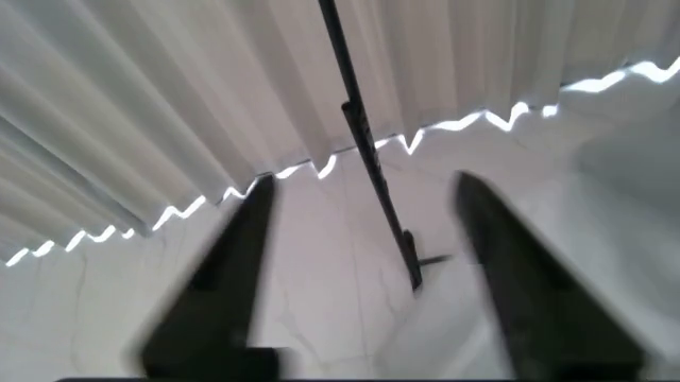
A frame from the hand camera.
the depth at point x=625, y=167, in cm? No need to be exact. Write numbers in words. One hundred ten centimetres.
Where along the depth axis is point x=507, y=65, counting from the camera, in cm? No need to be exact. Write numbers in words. One hundred eighteen centimetres.
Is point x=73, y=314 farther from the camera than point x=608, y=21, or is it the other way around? Point x=73, y=314.
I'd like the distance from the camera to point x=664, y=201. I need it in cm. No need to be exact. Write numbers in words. Ninety-eight centimetres.
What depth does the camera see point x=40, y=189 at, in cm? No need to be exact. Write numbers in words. One hundred thirty-four centimetres.
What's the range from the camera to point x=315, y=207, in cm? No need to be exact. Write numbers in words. One hundred thirty-four centimetres.
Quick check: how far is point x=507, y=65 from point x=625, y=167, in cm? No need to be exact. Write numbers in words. Fifty centimetres.
